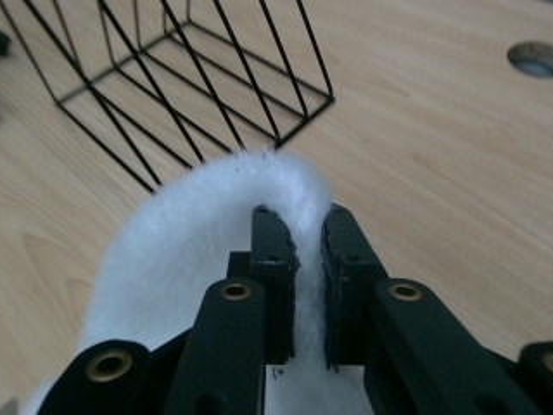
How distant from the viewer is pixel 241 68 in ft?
1.120

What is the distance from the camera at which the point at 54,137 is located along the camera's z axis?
313 millimetres

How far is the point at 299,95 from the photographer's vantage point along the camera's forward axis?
299mm

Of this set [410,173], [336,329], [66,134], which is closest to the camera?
[336,329]

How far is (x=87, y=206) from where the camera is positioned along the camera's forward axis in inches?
10.69

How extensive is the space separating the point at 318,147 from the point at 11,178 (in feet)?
0.800

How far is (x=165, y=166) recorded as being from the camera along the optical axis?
0.943 feet

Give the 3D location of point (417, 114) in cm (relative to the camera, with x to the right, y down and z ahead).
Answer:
(11.1, -7.3, 29.8)

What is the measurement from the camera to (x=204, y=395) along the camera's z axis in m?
0.047

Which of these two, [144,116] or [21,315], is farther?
[144,116]

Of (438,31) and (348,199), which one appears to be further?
(438,31)

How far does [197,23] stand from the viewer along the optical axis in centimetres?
38.3

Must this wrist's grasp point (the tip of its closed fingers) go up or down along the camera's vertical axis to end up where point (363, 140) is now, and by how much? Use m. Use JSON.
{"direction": "up", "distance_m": 0.057}

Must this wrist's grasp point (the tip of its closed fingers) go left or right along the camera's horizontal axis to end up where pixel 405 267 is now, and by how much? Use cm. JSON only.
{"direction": "right", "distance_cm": 7.3}

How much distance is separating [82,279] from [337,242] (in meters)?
0.212

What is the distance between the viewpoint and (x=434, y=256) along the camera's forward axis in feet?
0.773

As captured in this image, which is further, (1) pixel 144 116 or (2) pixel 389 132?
(1) pixel 144 116

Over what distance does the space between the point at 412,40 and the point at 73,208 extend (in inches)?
12.74

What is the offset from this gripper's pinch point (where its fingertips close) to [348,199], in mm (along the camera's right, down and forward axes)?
(43, -12, 149)

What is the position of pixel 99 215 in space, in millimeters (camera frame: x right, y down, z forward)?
(-127, 6, 266)

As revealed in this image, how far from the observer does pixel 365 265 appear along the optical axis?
7.7cm

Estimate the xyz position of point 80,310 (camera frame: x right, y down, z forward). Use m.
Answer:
(-0.122, 0.064, 0.230)

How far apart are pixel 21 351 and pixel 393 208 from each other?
0.816 feet

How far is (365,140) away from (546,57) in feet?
0.601

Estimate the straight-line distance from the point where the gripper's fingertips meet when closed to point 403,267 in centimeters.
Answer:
14.4

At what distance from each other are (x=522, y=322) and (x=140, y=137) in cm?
29.3

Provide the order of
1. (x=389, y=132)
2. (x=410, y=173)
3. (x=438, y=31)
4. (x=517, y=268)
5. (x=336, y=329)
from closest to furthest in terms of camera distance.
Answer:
(x=336, y=329), (x=517, y=268), (x=410, y=173), (x=389, y=132), (x=438, y=31)
